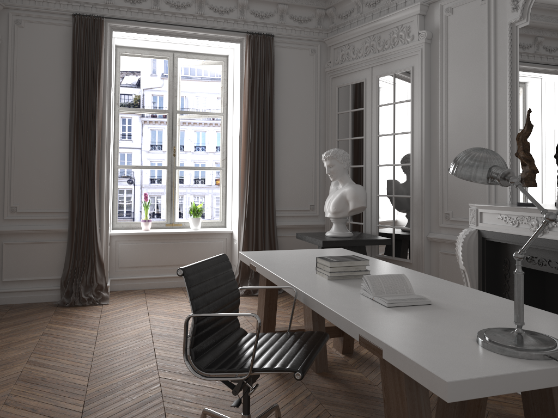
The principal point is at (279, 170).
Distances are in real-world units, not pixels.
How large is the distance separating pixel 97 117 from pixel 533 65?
4282mm

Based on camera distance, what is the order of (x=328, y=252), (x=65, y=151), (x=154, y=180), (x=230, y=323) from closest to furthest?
(x=230, y=323) < (x=328, y=252) < (x=65, y=151) < (x=154, y=180)

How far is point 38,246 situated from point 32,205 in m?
0.45

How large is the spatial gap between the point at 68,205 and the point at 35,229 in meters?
0.42

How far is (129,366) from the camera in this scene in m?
3.39

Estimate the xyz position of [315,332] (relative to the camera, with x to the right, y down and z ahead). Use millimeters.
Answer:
(182, 809, 2389)

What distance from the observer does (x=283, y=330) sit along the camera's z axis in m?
3.53

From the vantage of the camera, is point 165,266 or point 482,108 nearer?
point 482,108

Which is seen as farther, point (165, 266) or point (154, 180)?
point (154, 180)

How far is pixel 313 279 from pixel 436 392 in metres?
1.39

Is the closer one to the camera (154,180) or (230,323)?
(230,323)

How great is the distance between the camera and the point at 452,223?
4.60 meters

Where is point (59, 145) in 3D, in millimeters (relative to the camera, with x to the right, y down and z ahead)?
(-2396, -272, 5263)

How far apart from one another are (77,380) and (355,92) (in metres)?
4.10

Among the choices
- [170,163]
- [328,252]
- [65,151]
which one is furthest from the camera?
[170,163]

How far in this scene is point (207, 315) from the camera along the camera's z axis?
200 centimetres

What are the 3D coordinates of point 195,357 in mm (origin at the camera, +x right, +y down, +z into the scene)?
(-358, 805, 2060)

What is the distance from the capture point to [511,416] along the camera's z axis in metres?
2.71

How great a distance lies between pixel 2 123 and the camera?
5099 millimetres

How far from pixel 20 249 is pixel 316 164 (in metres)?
3.52

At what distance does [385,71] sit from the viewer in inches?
209

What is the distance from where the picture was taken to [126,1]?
548 cm

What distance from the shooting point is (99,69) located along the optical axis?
17.4 ft
